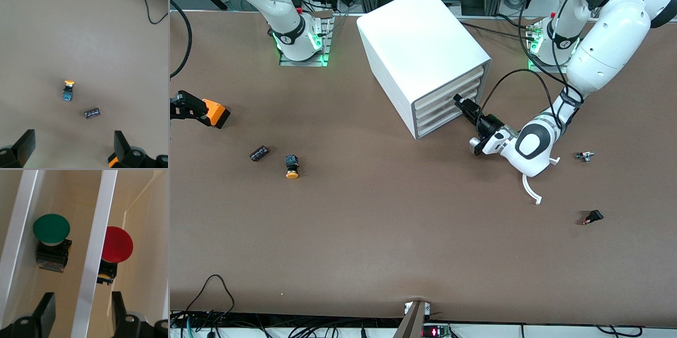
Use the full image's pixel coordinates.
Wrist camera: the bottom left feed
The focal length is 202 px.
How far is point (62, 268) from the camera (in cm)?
24.9
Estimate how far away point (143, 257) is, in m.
0.230
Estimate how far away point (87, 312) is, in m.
0.151
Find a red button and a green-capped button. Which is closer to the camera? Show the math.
Red button: at (116, 244), depth ≈ 18.8 cm
Green-capped button: at (51, 229), depth ≈ 21.0 cm
Compare the depths: 18.8 < 21.0
Closer: red button
